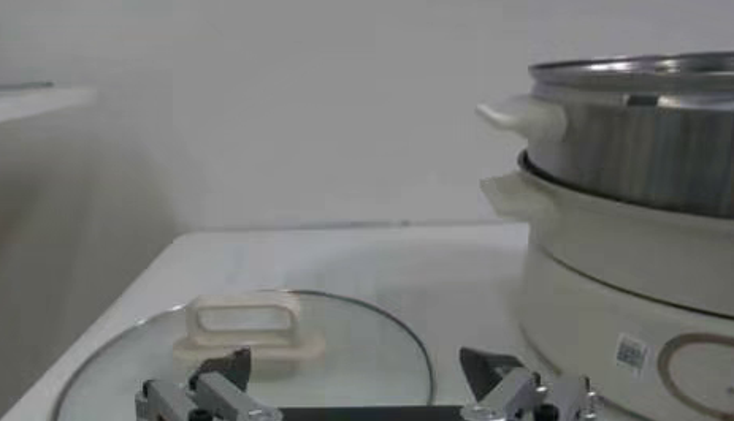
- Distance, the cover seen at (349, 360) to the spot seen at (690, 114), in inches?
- 11.1 inches
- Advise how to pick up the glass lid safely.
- Grip it firmly by the handle on top and lift it slowly, keeping it level.
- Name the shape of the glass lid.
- round
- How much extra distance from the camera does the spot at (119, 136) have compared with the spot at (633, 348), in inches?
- 14.6 inches
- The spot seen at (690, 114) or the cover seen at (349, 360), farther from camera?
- the cover
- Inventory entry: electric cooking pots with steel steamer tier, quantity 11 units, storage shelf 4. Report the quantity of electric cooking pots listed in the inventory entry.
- The entry lists 11 units.
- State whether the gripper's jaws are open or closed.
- open
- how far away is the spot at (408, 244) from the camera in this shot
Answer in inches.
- 26.2 inches
